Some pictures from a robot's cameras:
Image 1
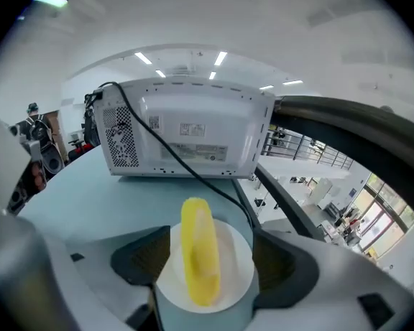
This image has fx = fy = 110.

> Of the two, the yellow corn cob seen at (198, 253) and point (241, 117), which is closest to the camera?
The yellow corn cob seen at (198, 253)
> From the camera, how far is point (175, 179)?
Approximately 0.309 m
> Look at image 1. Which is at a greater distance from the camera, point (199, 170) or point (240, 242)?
Point (199, 170)
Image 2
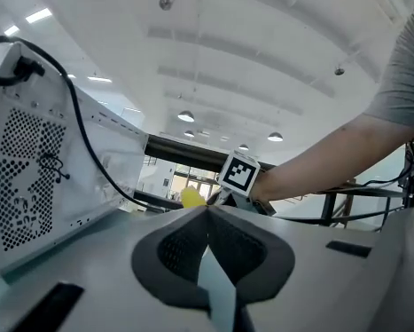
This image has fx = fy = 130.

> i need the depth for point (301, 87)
Approximately 2.974 m
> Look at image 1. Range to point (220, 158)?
Approximately 0.245 m
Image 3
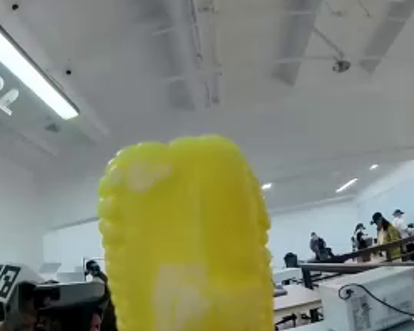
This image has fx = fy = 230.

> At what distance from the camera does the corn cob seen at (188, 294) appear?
Approximately 0.058 m
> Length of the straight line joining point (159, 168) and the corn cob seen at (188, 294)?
Approximately 0.037 m
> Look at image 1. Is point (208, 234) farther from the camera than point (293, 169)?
Nope
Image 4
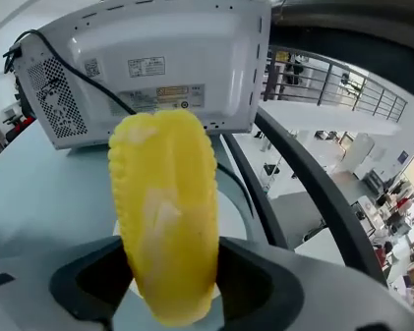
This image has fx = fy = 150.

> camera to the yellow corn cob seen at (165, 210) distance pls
Approximately 0.062 m
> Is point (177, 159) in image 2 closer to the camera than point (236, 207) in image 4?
Nope
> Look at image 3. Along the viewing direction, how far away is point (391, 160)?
Approximately 3.177 m
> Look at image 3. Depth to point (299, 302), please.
Approximately 1.762 m
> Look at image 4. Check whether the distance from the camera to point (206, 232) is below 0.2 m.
Yep
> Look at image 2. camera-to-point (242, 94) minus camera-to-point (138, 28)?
Approximately 2.115 m
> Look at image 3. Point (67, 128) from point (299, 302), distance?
Approximately 3.429 m
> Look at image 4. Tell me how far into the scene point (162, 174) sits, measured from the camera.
Approximately 0.062 m
